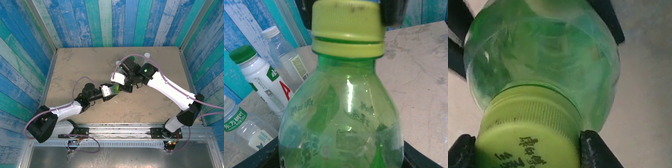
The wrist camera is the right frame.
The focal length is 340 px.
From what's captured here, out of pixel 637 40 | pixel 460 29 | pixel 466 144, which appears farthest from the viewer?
pixel 637 40

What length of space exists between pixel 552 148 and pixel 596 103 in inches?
1.60

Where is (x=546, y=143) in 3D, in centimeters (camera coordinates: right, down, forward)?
(-0.4, 1.4, 8.7)

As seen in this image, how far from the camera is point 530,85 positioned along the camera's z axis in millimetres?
101

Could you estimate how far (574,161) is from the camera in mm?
89

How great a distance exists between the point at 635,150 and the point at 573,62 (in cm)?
24.7

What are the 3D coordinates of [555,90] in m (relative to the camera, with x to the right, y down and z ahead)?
(-0.002, 0.002, 0.103)

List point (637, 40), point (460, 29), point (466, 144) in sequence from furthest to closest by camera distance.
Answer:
point (637, 40) > point (460, 29) > point (466, 144)

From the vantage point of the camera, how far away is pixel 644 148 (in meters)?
0.34

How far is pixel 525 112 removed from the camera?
8.9cm

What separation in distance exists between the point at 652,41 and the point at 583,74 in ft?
0.77

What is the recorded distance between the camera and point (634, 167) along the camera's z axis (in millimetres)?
344

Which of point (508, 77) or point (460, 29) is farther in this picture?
point (460, 29)

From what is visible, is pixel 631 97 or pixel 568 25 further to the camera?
pixel 631 97

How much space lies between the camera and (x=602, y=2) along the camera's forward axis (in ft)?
0.44

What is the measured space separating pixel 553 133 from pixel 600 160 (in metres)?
0.01

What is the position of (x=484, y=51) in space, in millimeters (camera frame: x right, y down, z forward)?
(-27, -12, 121)

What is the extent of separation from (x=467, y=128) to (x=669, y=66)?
20.0cm

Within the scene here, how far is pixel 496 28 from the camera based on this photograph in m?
0.12

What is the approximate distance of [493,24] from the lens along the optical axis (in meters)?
0.12

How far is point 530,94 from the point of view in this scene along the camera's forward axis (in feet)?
0.31

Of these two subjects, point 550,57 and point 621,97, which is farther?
point 621,97
